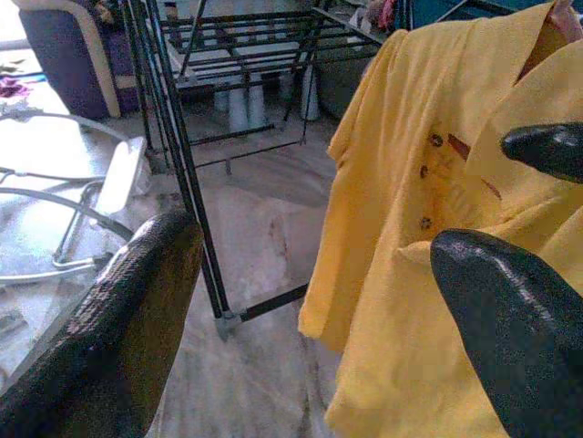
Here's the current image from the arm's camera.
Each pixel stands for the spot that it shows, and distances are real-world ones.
* **line length the spot at pixel <81, 315> to the spot at pixel <100, 249>:** 1074 millimetres
* **measured depth of the shirt at <410, 228>:** 349 millimetres
* **camera distance difference the spot at pixel <46, 220> vs the spot at pixel <410, 145>:** 729 millimetres
* **the spot at pixel <103, 281> depth from viewpoint:** 67 millimetres
* **farther from viewpoint the spot at pixel <158, 278> vs the spot at pixel <100, 249>:** The spot at pixel <100, 249>
* **distance from camera to the spot at pixel <376, 123>:** 400 millimetres
* **lens-to-spot at pixel <81, 315> distance:** 60 millimetres
